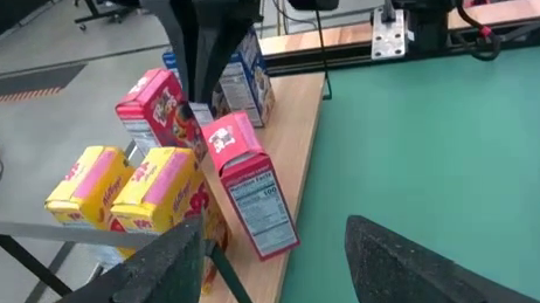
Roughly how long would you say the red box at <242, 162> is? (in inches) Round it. 5 in
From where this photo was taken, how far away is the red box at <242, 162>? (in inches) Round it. 11 in
